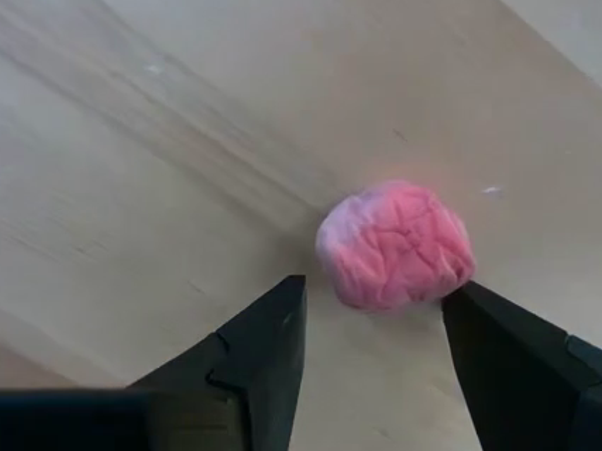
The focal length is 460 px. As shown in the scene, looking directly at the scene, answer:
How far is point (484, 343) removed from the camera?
0.08m

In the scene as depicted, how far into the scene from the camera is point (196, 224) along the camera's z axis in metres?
0.11

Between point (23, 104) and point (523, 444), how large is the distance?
0.400 feet

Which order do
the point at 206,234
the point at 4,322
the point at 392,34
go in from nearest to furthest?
1. the point at 392,34
2. the point at 206,234
3. the point at 4,322

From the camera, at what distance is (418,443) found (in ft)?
0.42

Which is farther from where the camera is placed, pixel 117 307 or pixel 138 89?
pixel 117 307

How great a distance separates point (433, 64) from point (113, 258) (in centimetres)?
9.0

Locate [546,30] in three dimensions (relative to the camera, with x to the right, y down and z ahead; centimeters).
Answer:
(4.6, -3.7, 8.1)

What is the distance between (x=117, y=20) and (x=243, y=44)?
27mm

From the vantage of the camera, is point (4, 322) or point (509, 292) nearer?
point (509, 292)

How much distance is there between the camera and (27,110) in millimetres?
109

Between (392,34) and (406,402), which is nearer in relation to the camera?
(392,34)

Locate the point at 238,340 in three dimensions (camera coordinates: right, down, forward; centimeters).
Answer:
(-1.0, 1.8, 7.3)

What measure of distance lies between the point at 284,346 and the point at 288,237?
35mm

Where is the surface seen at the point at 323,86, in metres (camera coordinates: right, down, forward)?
(0.005, -0.029, 0.094)

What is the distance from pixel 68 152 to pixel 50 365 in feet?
0.22

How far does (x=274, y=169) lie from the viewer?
0.10 metres

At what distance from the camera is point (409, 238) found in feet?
0.32

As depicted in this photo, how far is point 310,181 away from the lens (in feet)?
0.34

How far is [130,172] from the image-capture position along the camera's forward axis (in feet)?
0.36

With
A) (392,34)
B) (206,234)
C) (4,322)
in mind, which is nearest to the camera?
(392,34)

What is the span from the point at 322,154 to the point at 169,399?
0.07 metres

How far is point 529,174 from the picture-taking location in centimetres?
9.3
